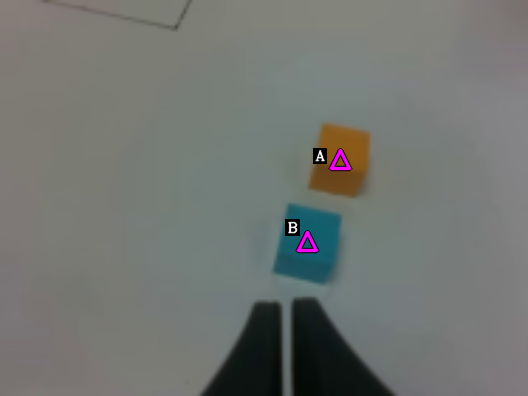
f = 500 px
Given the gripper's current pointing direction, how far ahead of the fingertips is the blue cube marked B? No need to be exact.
21 cm
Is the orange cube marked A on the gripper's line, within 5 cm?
No
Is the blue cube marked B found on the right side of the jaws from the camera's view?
Yes
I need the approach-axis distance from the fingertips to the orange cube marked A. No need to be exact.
27 cm
